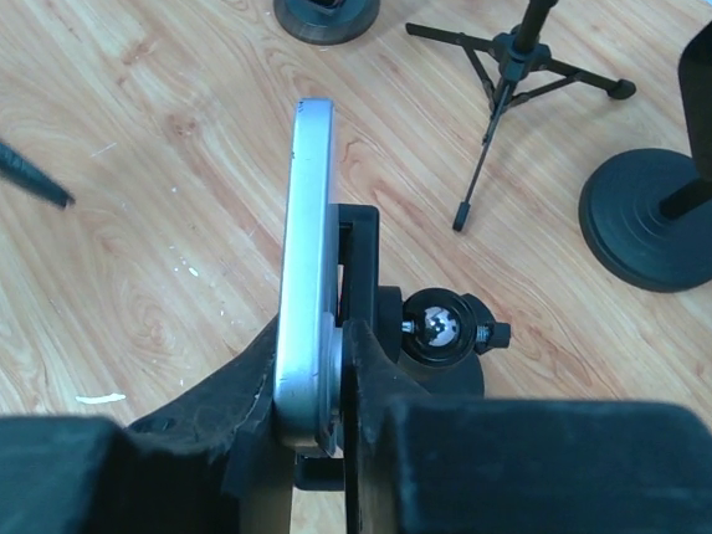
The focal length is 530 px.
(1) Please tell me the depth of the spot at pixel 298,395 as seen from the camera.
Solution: 87 millimeters
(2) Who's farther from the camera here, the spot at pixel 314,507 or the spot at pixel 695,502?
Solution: the spot at pixel 314,507
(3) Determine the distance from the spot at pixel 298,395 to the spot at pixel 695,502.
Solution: 64 millimeters
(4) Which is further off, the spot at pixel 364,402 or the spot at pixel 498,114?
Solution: the spot at pixel 498,114
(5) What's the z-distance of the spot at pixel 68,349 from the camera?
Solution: 370 millimeters
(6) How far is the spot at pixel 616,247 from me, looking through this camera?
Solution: 381 millimeters
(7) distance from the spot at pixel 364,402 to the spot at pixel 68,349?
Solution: 355 millimeters
